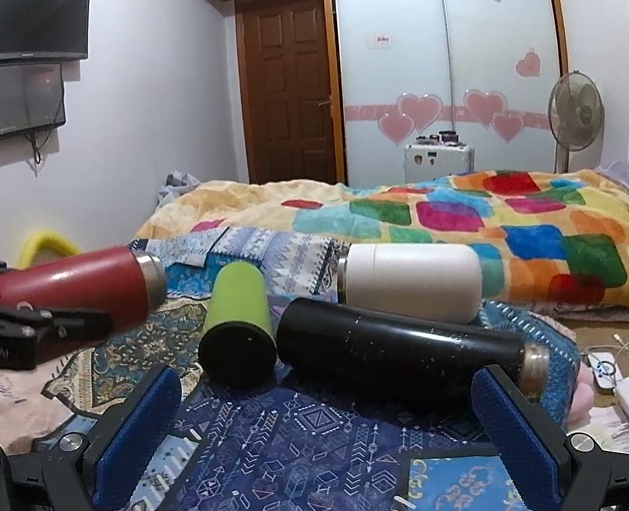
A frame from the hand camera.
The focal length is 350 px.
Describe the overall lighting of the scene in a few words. Evenly lit indoor scene
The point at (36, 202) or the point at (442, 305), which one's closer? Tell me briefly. The point at (442, 305), it seems.
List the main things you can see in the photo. There are red, green, white and black cylindrical bottles, patterned cloths, a colourful bedspread, a fan, a brown door, a wardrobe with heart decorations, wall-mounted screens and gripper jaws.
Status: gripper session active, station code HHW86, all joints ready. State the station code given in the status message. The station code is HHW86.
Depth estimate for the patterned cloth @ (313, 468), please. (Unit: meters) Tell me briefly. 0.195 m from the camera.
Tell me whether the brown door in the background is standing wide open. No, the brown door is closed.
